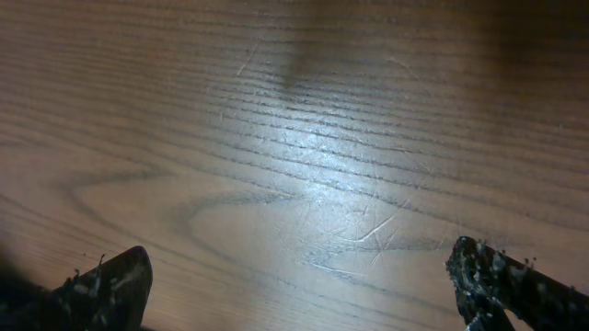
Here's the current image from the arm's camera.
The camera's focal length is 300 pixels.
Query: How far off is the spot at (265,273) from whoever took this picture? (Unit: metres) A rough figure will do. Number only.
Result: 0.21
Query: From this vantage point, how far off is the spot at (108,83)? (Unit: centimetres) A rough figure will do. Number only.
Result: 16
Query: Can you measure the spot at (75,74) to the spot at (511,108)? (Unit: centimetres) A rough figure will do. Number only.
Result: 22
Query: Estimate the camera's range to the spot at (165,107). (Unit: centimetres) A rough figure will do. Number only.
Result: 16
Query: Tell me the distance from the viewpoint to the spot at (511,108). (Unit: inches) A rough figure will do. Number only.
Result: 5
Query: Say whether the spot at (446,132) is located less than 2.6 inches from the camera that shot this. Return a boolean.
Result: False
